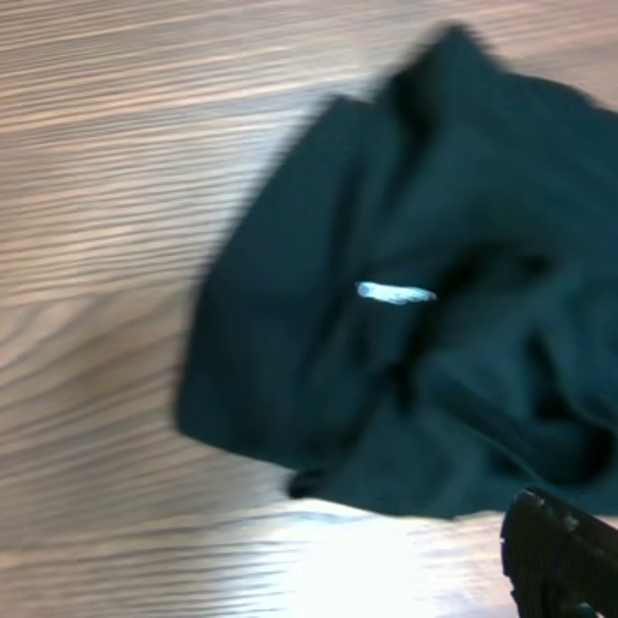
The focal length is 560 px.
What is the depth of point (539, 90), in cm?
28.4
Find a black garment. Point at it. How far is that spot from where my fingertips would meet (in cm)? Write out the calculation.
Where the fingertips would meet: at (238, 507), depth ≈ 9.5 cm
Black garment: at (582, 378), depth ≈ 27.9 cm
Forward = object depth - fingertip depth = 27.9 - 9.5 = 18.4 cm
Right of the fingertips ≈ 17.2 cm
Down from the fingertips ≈ 0.1 cm
Total distance = sqrt(forward^2 + right^2 + down^2) = sqrt(18.4^2 + 17.2^2 + 0.1^2) = 25.2 cm
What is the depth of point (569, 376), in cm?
26.7
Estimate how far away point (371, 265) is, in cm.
27.0
